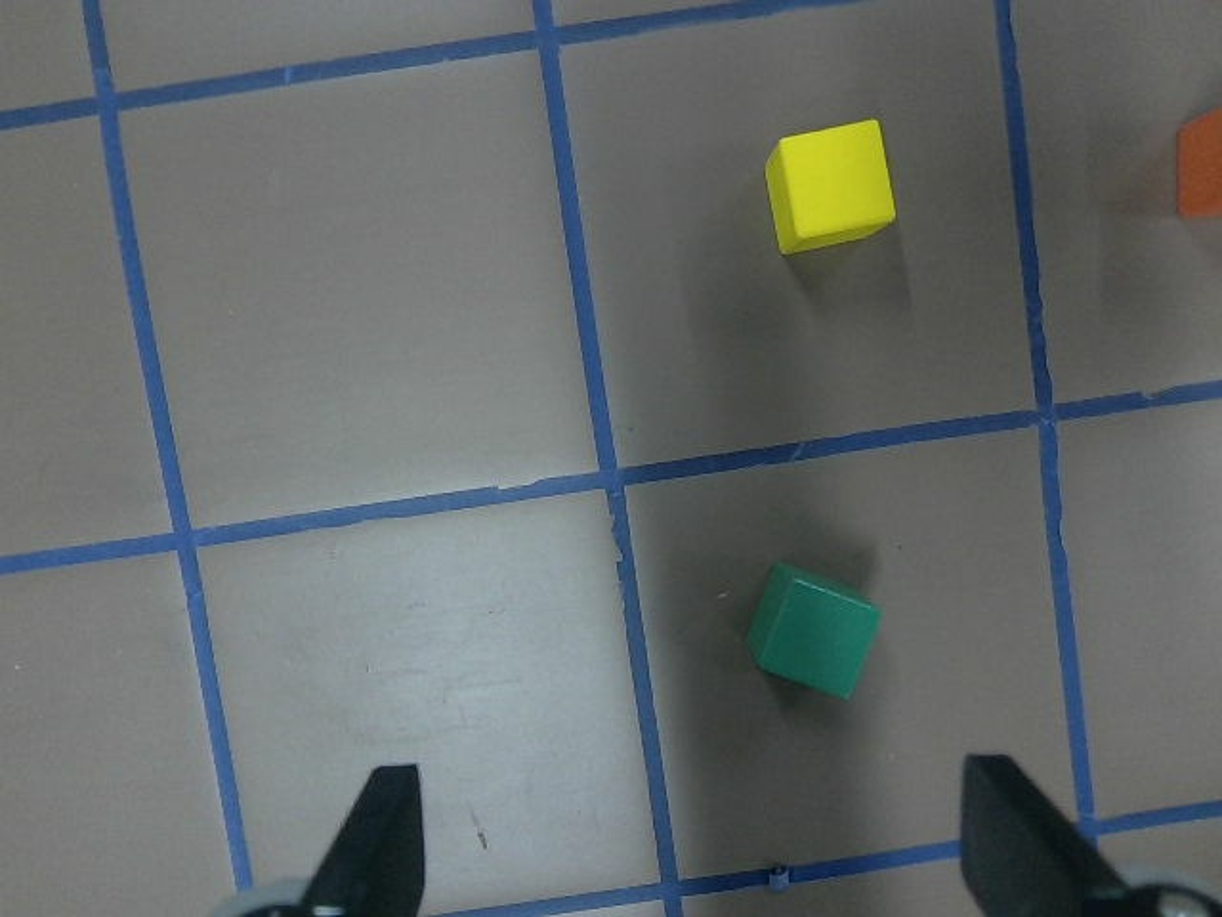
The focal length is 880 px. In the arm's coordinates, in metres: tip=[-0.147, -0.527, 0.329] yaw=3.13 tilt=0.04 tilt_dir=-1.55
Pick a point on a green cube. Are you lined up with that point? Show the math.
Green cube: pixel (812, 629)
Spot straight below the gripper: (640, 528)
Offset right in the picture ≈ 0.086 m
Offset up in the picture ≈ -0.045 m
Picture right, in the arm's axes = (cos(yaw), sin(yaw)) = (cos(3.13), sin(3.13)) = (-1.000, 0.012)
Picture up, in the arm's axes = (-sin(yaw), cos(yaw)) = (-0.012, -1.000)
Move = offset right · picture right + offset up · picture up = 0.086 · (-1.000, 0.012) + (-0.045) · (-0.012, -1.000) = (-0.085, 0.046) m
New position = tip + move = (-0.147, -0.527) + (-0.085, 0.046) = (-0.232, -0.481) m
Distance to move = √((-0.085)² + 0.046²) = 0.097 m
Lined up (within 0.02 m)? 0.097 ≥ 0.02, so no
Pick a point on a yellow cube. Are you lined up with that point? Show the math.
Yellow cube: pixel (829, 180)
Spot straight below the gripper: (640, 528)
Offset right in the picture ≈ 0.093 m
Offset up in the picture ≈ 0.177 m
Picture right, in the arm's axes = (cos(yaw), sin(yaw)) = (cos(3.13), sin(3.13)) = (-1.000, 0.012)
Picture up, in the arm's axes = (-sin(yaw), cos(yaw)) = (-0.012, -1.000)
Move = offset right · picture right + offset up · picture up = 0.093 · (-1.000, 0.012) + 0.177 · (-0.012, -1.000) = (-0.095, -0.176) m
New position = tip + move = (-0.147, -0.527) + (-0.095, -0.176) = (-0.242, -0.703) m
Distance to move = √((-0.095)² + (-0.176)²) = 0.200 m
Lined up (within 0.02 m)? 0.200 ≥ 0.02, so no
